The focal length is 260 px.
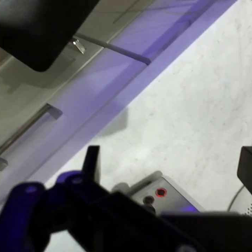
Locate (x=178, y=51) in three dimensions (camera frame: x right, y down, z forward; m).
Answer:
(0.072, -0.102, 0.353)

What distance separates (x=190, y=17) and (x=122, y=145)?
236 mm

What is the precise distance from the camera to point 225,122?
0.47m

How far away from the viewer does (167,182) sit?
1.293 feet

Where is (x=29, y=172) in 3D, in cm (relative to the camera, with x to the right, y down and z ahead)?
(-14.5, 7.0, 38.4)

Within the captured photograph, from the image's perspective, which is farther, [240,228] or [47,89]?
[47,89]

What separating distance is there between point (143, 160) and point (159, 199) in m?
0.07

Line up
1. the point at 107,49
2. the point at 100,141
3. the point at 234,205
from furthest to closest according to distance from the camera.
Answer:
1. the point at 234,205
2. the point at 107,49
3. the point at 100,141

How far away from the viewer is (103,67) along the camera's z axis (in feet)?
1.63

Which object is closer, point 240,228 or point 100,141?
point 240,228

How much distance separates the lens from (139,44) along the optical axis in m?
0.47

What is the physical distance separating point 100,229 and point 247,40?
1.304 ft

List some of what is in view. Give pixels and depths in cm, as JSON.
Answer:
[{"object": "button", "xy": [161, 192], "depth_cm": 37.9}]

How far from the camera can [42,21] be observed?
0.43 meters

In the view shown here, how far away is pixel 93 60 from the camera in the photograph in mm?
543

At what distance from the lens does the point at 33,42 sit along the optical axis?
435 millimetres

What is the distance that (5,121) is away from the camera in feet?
1.97

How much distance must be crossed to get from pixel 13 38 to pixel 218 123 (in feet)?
1.24
